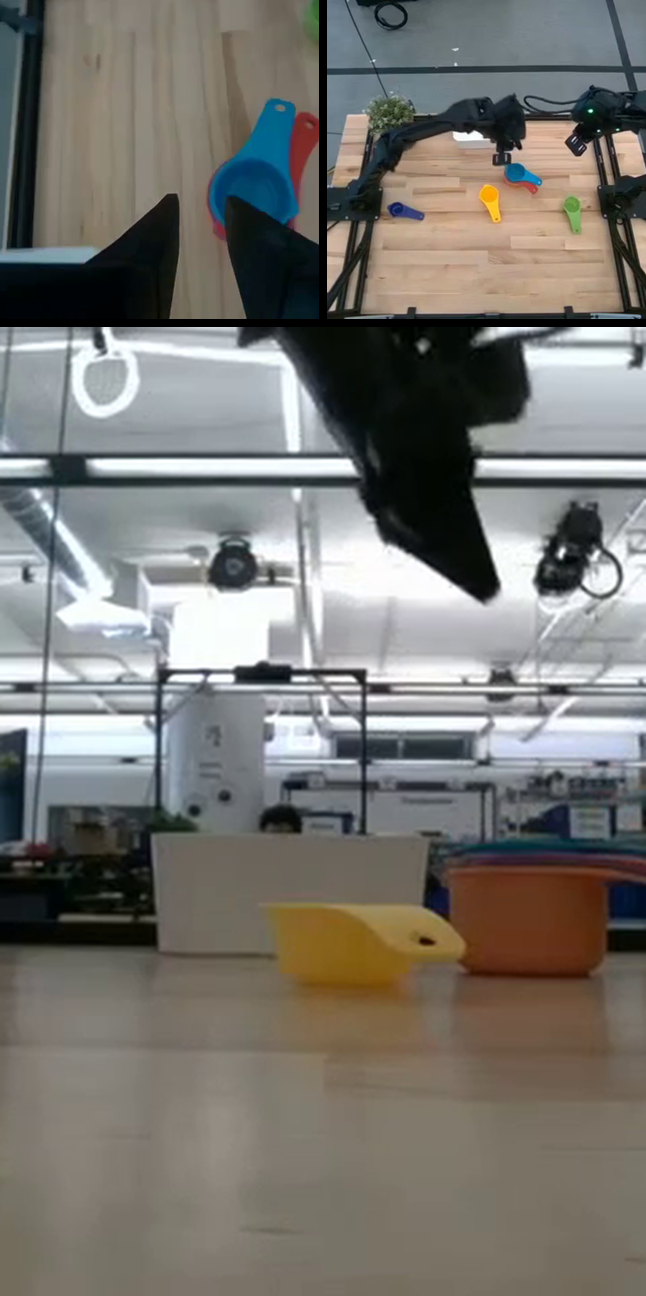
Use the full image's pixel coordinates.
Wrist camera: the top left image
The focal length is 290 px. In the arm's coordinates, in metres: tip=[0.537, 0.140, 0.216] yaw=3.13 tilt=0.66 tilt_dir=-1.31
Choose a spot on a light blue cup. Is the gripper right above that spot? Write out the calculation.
Light blue cup: pixel (255, 181)
Spot straight below the gripper: (232, 233)
Gap right in the image ~ 0.025 m
Gap up in the image ~ 0.046 m
Image right, in the arm's axes = (cos(yaw), sin(yaw)) = (cos(3.13), sin(3.13)) = (-1.000, 0.012)
Image up, in the arm's axes = (-sin(yaw), cos(yaw)) = (-0.012, -1.000)
Move = gap right * image right + gap up * image up = 0.025 * (-1.000, 0.012) + 0.046 * (-0.012, -1.000) = (-0.026, -0.046) m
New position = tip + move = (0.537, 0.140) + (-0.026, -0.046) = (0.511, 0.094) m
Length of the move = sqrt((-0.026)**2 + (-0.046)**2) = 0.053 m
Lined up (within 0.02 m)? 0.053 >= 0.02, so no
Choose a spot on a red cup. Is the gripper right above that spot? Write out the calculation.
Red cup: pixel (304, 141)
Spot straight below the gripper: (232, 233)
Gap right in the image ~ 0.072 m
Gap up in the image ~ 0.082 m
Image right, in the arm's axes = (cos(yaw), sin(yaw)) = (cos(3.13), sin(3.13)) = (-1.000, 0.012)
Image up, in the arm's axes = (-sin(yaw), cos(yaw)) = (-0.012, -1.000)
Move = gap right * image right + gap up * image up = 0.072 * (-1.000, 0.012) + 0.082 * (-0.012, -1.000) = (-0.073, -0.081) m
New position = tip + move = (0.537, 0.140) + (-0.073, -0.081) = (0.464, 0.059) m
Length of the move = sqrt((-0.073)**2 + (-0.081)**2) = 0.109 m
Lined up (within 0.02 m)? 0.109 >= 0.02, so no
